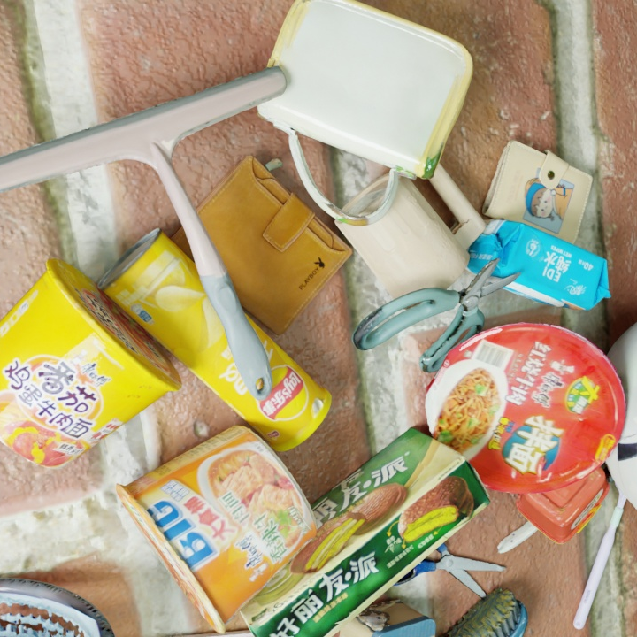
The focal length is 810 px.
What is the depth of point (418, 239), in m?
0.719
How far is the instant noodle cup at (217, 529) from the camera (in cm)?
68.7
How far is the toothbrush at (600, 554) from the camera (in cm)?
96.1
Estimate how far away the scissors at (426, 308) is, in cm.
74.7
